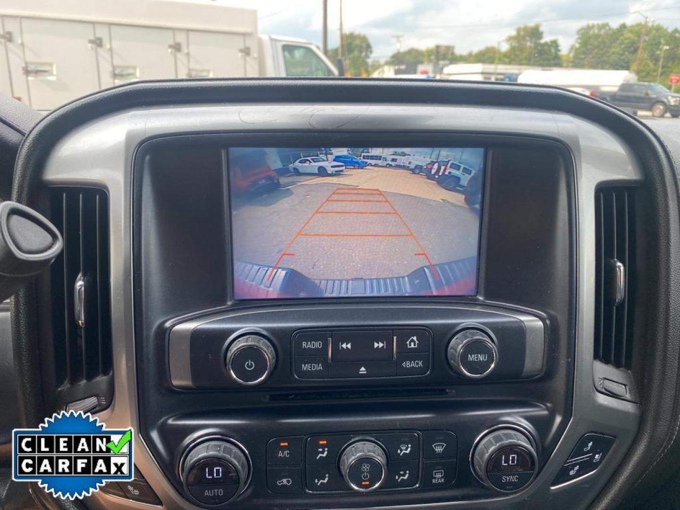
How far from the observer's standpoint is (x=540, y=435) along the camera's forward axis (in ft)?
5.74

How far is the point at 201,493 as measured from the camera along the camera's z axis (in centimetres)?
162

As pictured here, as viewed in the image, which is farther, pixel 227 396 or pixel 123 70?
pixel 123 70

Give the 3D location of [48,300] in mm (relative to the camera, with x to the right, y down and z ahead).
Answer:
(-800, 124, 1593)

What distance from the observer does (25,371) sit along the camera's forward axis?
5.26 feet

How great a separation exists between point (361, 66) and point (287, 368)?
26.0ft

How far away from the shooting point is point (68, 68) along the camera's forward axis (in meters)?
7.32

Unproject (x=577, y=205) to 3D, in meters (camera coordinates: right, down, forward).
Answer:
(0.66, -0.14, 1.63)

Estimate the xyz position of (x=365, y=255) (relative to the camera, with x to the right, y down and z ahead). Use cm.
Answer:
(7, 0, 168)

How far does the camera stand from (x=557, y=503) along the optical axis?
1.79m

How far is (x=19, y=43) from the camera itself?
23.4 feet

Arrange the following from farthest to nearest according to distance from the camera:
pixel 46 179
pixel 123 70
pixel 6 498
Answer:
pixel 123 70 → pixel 6 498 → pixel 46 179

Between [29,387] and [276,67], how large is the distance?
790 centimetres

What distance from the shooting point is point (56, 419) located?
5.39 feet

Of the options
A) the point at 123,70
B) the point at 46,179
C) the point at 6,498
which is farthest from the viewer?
the point at 123,70

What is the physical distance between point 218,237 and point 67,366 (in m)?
0.58

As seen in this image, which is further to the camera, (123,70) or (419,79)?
(123,70)

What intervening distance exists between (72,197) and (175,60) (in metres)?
7.05

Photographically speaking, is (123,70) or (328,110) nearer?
(328,110)

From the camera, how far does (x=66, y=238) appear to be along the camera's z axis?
159 centimetres

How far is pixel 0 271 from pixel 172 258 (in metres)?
0.59

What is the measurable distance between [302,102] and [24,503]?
1.53 meters

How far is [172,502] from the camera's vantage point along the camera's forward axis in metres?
1.66
